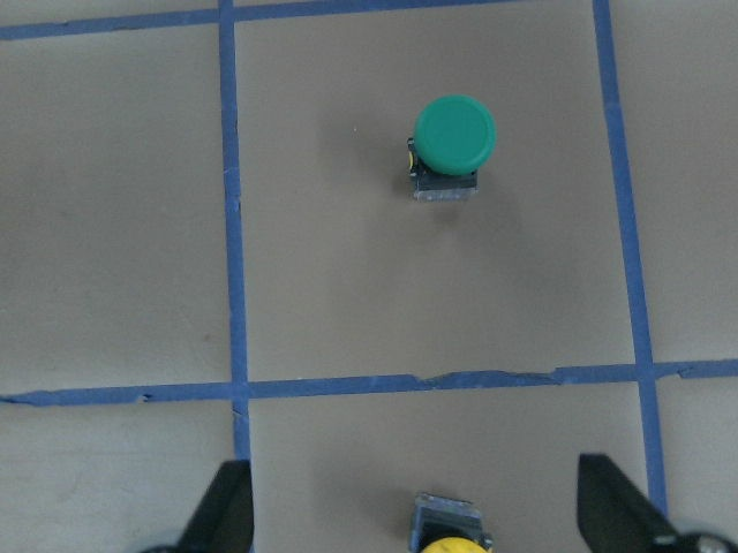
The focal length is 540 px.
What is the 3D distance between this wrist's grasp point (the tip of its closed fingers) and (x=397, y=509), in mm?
169

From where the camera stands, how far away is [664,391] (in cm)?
30.8

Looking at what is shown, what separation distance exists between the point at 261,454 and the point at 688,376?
9.95 inches

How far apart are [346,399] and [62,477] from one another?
17.9cm

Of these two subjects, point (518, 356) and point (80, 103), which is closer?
point (518, 356)

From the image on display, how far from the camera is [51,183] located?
340mm

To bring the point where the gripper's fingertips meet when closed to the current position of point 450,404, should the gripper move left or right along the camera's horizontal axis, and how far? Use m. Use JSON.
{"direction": "right", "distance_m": 0.034}

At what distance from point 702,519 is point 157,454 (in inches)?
12.50

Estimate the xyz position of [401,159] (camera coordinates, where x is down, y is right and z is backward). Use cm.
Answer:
(-7.2, 1.9, -32.8)

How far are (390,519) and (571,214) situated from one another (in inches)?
8.18

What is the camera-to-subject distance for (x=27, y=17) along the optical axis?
1.146ft

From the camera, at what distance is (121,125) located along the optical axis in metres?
0.34

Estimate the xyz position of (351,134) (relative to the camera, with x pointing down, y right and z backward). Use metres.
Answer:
(-0.088, -0.013, -0.332)

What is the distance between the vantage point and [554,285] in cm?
31.6

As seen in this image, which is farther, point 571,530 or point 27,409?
point 27,409

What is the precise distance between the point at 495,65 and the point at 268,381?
238 mm

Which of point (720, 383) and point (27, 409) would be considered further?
point (27, 409)

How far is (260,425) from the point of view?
12.56 inches

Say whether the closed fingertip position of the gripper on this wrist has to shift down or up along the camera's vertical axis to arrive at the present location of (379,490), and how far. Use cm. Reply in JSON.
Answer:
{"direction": "down", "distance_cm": 6.7}

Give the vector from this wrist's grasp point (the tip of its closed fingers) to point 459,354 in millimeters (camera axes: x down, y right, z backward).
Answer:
(-12, 40, -156)

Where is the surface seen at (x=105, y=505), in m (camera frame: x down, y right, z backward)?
(0.137, -0.159, -0.320)

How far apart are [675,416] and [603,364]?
0.161ft

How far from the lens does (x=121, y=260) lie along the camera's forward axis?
333 millimetres

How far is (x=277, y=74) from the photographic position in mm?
338

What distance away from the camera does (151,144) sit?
33.8 centimetres
